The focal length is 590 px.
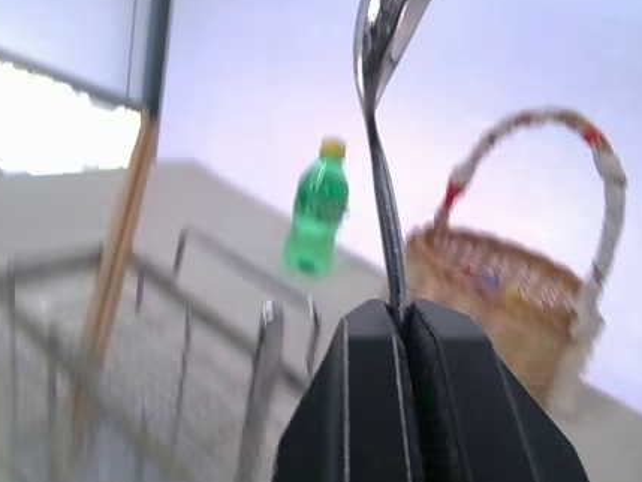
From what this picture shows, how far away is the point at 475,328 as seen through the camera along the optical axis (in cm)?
8.1

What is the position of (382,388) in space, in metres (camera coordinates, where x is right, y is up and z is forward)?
(0.007, -0.017, 0.068)

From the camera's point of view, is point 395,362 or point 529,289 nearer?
point 395,362

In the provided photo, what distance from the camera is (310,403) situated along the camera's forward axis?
0.069 m

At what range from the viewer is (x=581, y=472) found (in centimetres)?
6.1

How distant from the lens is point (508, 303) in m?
0.516

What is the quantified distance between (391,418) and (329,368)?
0.040 ft

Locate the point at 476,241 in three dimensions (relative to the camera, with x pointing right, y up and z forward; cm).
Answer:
(17.8, -0.1, 68.4)

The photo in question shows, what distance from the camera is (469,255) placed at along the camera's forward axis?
27.05 inches

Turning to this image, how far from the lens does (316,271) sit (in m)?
0.729

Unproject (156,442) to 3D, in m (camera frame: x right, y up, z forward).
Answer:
(-0.062, -0.076, 0.218)

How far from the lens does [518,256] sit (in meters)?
0.645

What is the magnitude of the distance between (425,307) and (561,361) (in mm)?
555

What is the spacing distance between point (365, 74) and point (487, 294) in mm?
431

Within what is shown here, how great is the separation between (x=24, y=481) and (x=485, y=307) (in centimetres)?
37.7

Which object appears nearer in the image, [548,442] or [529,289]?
[548,442]

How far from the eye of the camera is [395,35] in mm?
108

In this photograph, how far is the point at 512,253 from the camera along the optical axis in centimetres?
65.1
